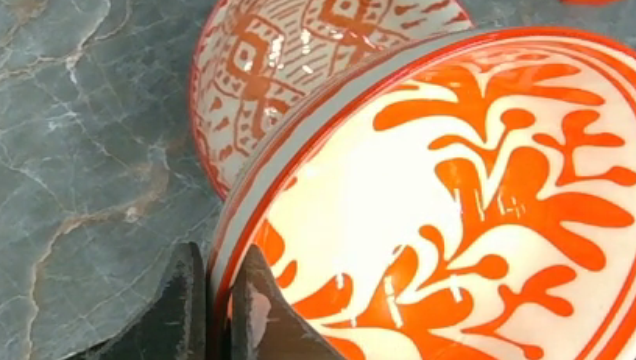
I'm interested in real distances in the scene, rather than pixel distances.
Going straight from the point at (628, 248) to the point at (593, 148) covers 2.7 cm.
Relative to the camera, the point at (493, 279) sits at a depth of 19.0 cm.
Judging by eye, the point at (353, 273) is 18.3 cm from the camera.
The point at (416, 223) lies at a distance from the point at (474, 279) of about 2.3 cm.
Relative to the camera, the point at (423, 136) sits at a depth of 17.3 cm.
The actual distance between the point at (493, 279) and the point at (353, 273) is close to 3.9 cm.
